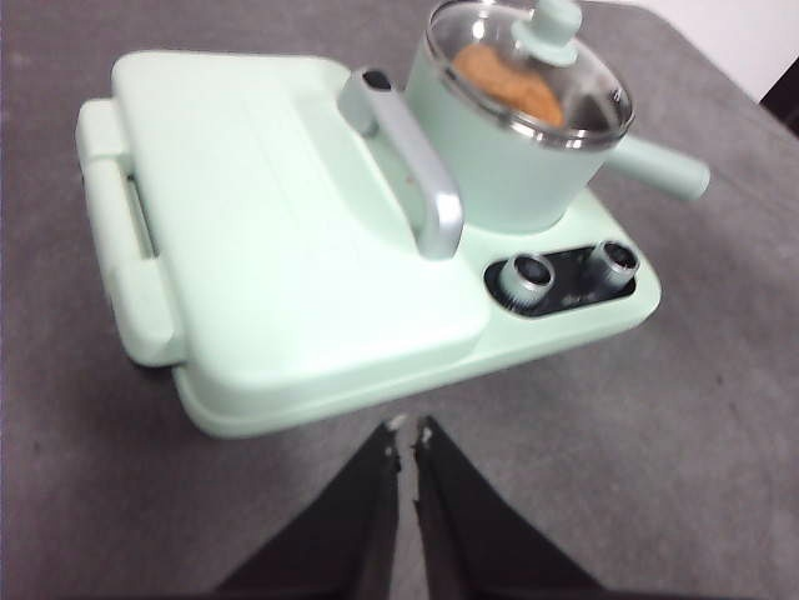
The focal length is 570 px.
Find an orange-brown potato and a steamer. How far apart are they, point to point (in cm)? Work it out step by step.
Orange-brown potato: at (503, 80), depth ~ 37.1 cm
Steamer: at (501, 169), depth ~ 36.7 cm
Gap across the image ~ 5.9 cm
Depth gap = 37.1 - 36.7 = 0.4 cm
Total distance = sqrt(gap across the image**2 + depth gap**2) = sqrt(5.9**2 + 0.4**2) = 5.9 cm
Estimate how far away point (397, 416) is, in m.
0.361
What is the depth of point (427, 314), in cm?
31.0
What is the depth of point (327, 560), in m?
0.072
